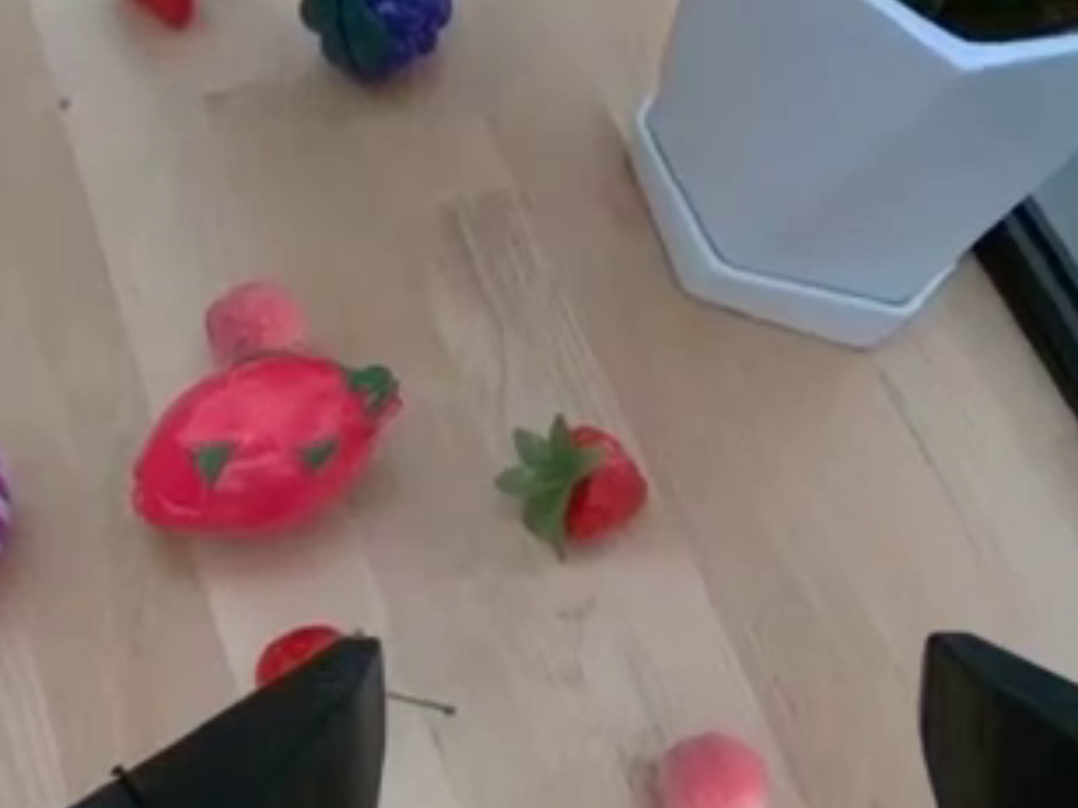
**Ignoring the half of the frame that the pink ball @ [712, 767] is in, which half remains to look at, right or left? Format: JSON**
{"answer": "left"}

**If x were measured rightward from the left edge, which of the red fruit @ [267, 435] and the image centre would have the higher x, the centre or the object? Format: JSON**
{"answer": "the centre"}

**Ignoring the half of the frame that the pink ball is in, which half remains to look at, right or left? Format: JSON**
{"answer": "left"}

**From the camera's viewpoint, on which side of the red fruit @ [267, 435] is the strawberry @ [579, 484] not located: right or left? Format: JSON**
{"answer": "left"}

